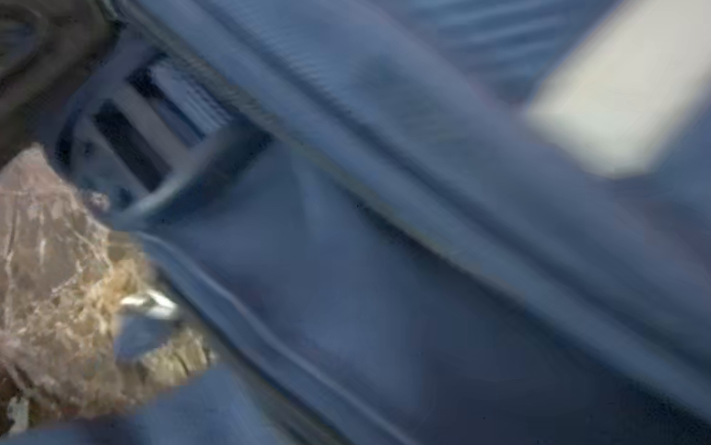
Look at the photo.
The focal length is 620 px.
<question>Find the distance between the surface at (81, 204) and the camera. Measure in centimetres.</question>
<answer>The depth is 18.2 centimetres.</answer>
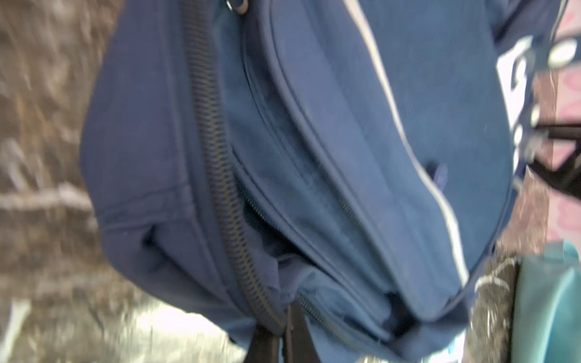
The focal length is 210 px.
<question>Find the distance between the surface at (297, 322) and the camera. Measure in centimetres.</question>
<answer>The depth is 7.1 centimetres.</answer>
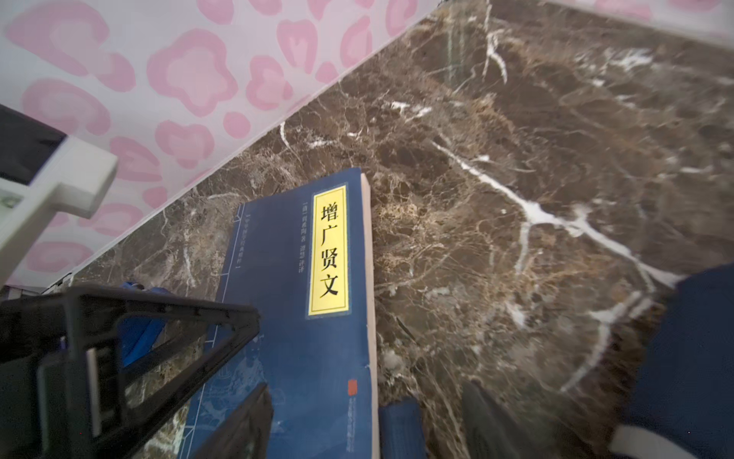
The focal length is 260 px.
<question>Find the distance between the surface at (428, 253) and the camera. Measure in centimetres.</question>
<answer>The depth is 18.7 centimetres.</answer>
